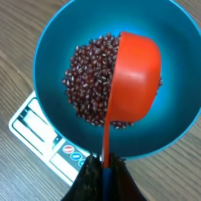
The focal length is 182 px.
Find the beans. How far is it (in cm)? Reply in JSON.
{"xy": [87, 91], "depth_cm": 21.2}
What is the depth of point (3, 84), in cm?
27.3
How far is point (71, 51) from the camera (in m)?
0.222
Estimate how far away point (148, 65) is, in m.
0.105
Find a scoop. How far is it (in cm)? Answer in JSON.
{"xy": [136, 72], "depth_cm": 10.3}
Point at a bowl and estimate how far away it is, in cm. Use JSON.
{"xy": [181, 50], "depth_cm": 19.9}
